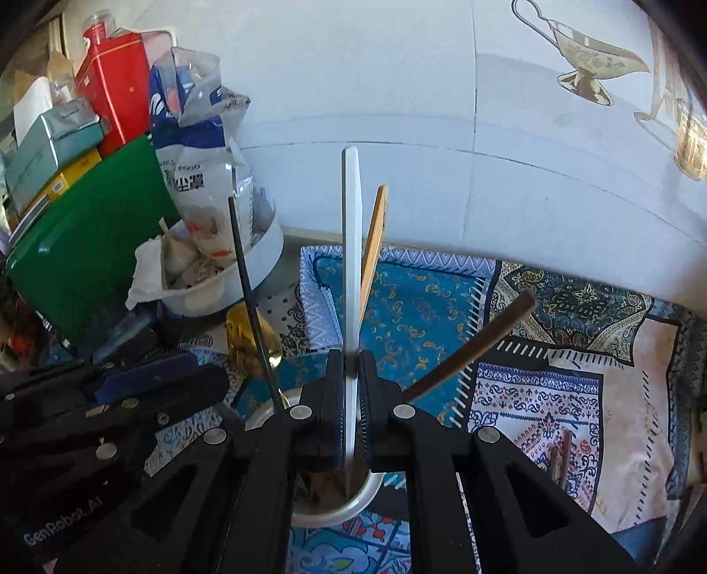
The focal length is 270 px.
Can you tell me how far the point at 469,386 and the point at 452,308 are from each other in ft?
0.319

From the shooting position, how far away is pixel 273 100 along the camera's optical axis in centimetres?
23.3

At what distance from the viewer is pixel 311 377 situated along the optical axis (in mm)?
270

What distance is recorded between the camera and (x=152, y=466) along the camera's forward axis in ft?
0.670

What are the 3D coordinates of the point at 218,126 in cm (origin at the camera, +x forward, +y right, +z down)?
(16.3, -9.7, -12.6)

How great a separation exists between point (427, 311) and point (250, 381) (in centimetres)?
21.5

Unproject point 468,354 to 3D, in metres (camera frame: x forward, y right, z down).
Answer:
(0.094, 0.046, 0.024)

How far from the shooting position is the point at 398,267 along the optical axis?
32.3cm

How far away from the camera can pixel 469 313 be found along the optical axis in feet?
0.962

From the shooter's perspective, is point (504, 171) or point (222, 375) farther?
point (504, 171)

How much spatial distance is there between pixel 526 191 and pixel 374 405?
239 millimetres

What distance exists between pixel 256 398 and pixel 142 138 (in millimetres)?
386

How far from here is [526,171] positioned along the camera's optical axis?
18.8 cm

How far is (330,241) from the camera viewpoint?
347 mm

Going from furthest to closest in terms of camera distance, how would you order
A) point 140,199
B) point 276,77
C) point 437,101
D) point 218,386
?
1. point 140,199
2. point 276,77
3. point 437,101
4. point 218,386

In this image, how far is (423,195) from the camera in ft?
0.848

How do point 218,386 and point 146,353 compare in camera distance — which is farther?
point 146,353

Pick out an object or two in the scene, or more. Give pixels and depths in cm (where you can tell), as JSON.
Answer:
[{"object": "patterned cloth", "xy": [420, 309], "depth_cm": 30.7}, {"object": "white stick", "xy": [351, 265]}]
